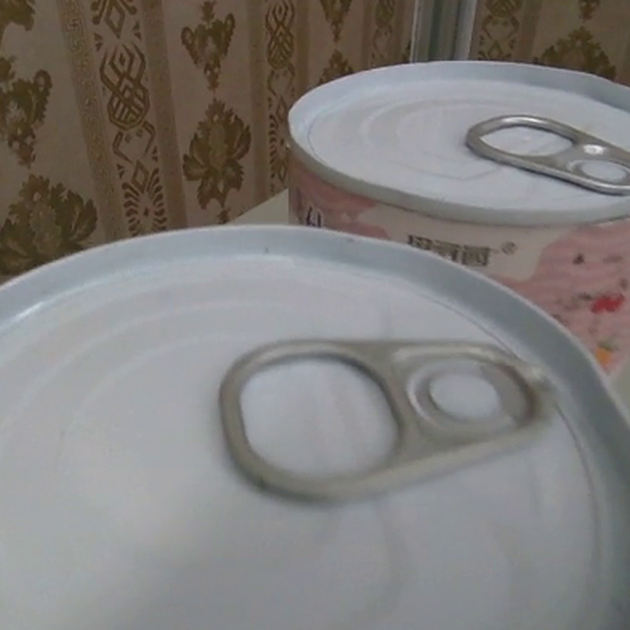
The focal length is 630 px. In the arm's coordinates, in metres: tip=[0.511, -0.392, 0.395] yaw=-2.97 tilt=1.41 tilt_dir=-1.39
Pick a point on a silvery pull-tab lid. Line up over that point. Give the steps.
Silvery pull-tab lid: at (595, 164)
Spot straight below the gripper: (254, 569)
Offset right in the image ≈ 0.061 m
Offset up in the image ≈ 0.044 m
Image right, in the arm's axes = (cos(yaw), sin(yaw)) = (cos(-2.97), sin(-2.97)) = (-0.985, -0.171)
Image up, in the arm's axes = (-sin(yaw), cos(yaw)) = (0.171, -0.985)
Move = offset right × image right + offset up × image up = 0.061 × (-0.985, -0.171) + 0.044 × (0.171, -0.985) = (-0.053, -0.054) m
New position = tip + move = (0.511, -0.392) + (-0.053, -0.054) = (0.458, -0.446) m
Distance to move = √((-0.053)² + (-0.054)²) = 0.076 m
Already lined up (within 0.02 m)? 0.076 ≥ 0.02, so no
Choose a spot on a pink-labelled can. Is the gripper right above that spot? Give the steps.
Pink-labelled can: at (552, 180)
Spot straight below the gripper: (254, 569)
Offset right in the image ≈ 0.051 m
Offset up in the image ≈ 0.039 m
Image right, in the arm's axes = (cos(yaw), sin(yaw)) = (cos(-2.97), sin(-2.97)) = (-0.985, -0.171)
Image up, in the arm's axes = (-sin(yaw), cos(yaw)) = (0.171, -0.985)
Move = offset right × image right + offset up × image up = 0.051 × (-0.985, -0.171) + 0.039 × (0.171, -0.985) = (-0.044, -0.047) m
New position = tip + move = (0.511, -0.392) + (-0.044, -0.047) = (0.467, -0.439) m
Distance to move = √((-0.044)² + (-0.047)²) = 0.064 m
Lined up (within 0.02 m)? 0.064 ≥ 0.02, so no
